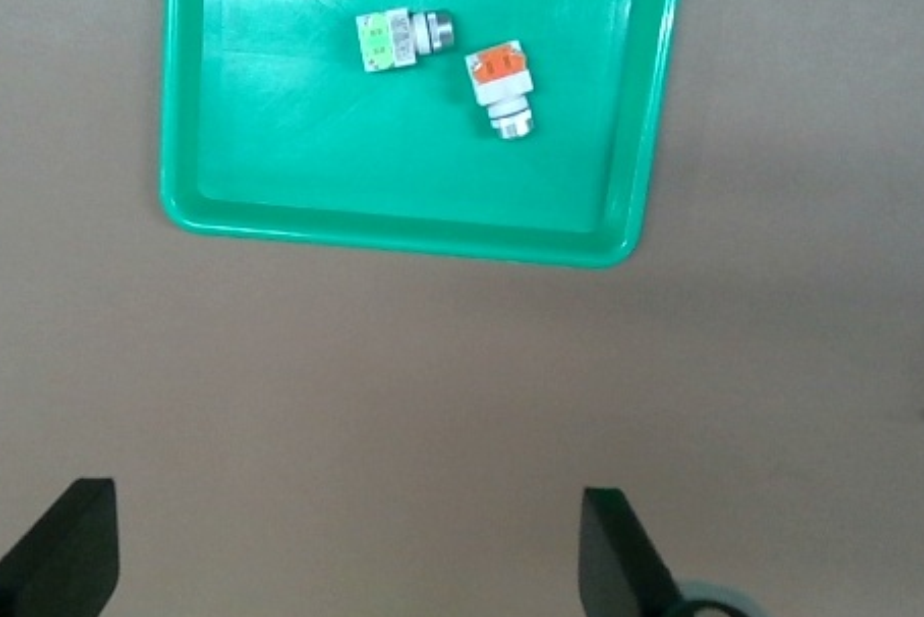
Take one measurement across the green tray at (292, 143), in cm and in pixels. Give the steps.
Real size ~ 33.4 cm
Opposite edges: (168, 35), (662, 85)
Apparent size = sqrt((662 - 168)**2 + (85 - 35)**2) = 497 px
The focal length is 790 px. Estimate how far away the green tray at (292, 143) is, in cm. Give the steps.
Depth = focal length * real size / apparent size = 790 * 33.4 / 497 = 53.1 cm
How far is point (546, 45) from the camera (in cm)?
54.8
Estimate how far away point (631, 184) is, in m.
0.548
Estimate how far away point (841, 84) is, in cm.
55.9
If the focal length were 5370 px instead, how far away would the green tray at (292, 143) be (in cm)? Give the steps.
Depth = focal length * real size / apparent size = 5370 * 33.4 / 497 = 360.9 cm
